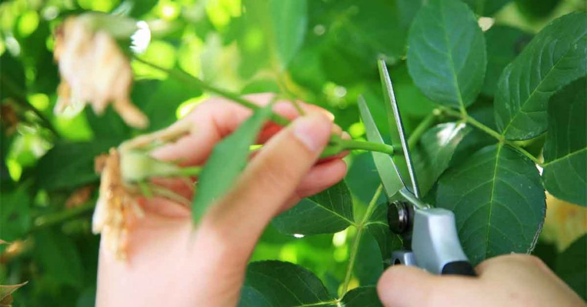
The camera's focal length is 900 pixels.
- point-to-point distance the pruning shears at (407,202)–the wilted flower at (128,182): 0.140 m
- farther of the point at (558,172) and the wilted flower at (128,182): The point at (558,172)
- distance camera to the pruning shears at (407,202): 0.422 m
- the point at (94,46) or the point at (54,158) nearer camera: The point at (94,46)
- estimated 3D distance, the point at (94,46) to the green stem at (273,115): 0.081 m
